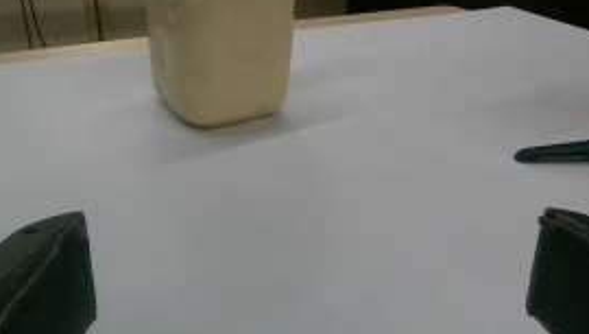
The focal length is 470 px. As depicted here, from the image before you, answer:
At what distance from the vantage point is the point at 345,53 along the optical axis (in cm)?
48.3

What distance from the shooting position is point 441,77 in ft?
1.480

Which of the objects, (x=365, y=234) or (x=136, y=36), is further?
(x=136, y=36)

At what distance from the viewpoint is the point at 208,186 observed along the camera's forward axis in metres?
0.264

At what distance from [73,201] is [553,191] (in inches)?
10.99

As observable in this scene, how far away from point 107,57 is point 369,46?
0.262m

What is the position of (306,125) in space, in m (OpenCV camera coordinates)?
(0.008, -0.029, 0.342)

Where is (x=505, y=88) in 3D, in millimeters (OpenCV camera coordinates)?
(188, -69, 440)

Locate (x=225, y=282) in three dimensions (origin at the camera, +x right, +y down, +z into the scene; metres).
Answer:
(-0.030, 0.051, 0.203)

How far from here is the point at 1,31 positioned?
125.6 cm

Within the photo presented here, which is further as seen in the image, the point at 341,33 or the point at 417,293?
the point at 341,33

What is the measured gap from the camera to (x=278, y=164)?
11.48 inches

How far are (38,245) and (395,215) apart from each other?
211 mm

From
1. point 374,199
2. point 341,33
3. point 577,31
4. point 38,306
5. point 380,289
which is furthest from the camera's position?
point 577,31

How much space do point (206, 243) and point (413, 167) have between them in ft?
0.486

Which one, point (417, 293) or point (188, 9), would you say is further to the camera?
point (188, 9)

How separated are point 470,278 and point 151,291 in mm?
145

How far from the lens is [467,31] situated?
1.954 ft

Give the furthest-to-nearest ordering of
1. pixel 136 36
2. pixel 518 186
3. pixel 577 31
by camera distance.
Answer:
pixel 136 36, pixel 577 31, pixel 518 186

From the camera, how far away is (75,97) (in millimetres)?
346

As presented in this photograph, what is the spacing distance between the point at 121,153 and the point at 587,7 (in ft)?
3.805

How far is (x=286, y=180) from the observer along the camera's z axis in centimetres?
27.8

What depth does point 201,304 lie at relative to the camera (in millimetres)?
191
